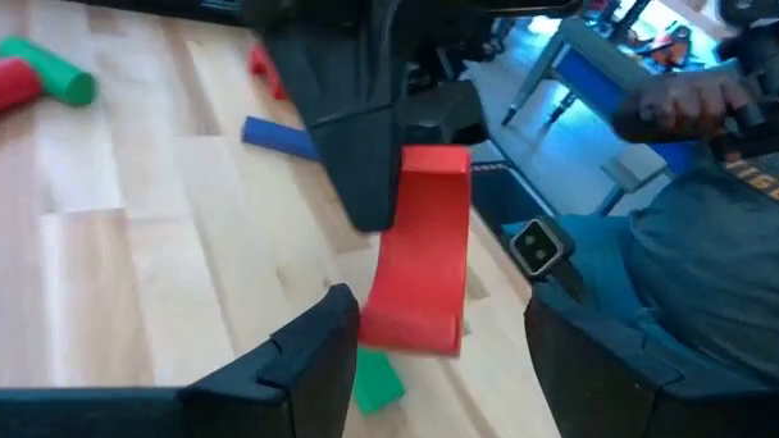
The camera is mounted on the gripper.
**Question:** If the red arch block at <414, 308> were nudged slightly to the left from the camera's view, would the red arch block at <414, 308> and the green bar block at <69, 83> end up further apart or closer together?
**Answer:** closer together

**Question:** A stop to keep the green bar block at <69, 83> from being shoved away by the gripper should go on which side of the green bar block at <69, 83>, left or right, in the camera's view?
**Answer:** left

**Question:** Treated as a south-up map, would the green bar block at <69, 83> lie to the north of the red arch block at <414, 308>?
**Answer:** no

